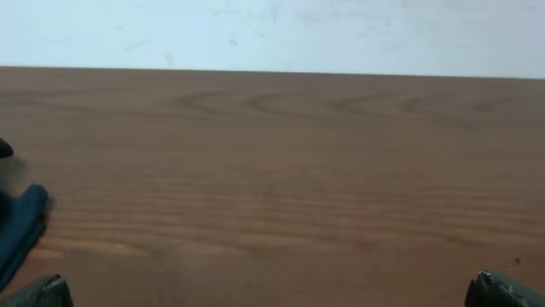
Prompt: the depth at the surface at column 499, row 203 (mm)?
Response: 396 mm

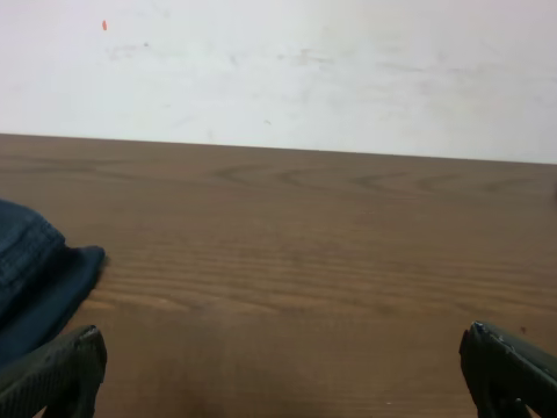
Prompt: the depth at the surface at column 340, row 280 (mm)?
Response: 361 mm

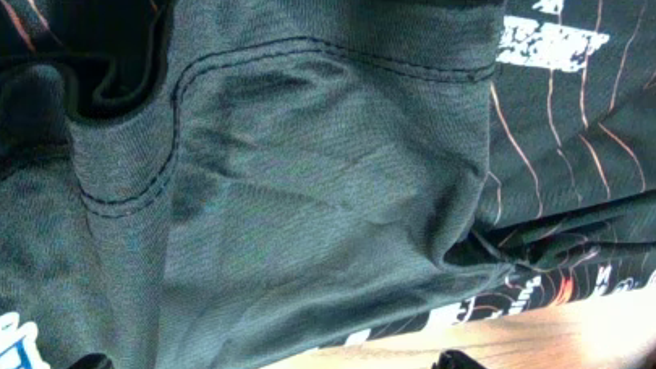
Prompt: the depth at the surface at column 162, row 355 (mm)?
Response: 157 mm

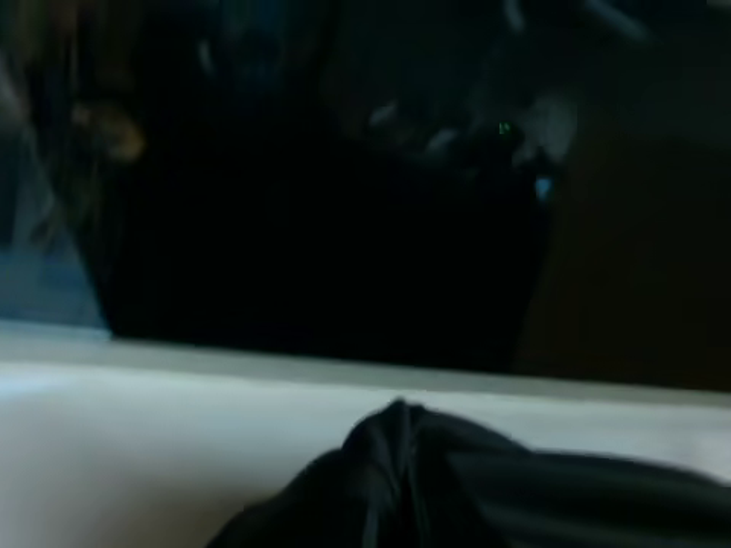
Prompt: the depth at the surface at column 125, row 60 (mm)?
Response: 374 mm

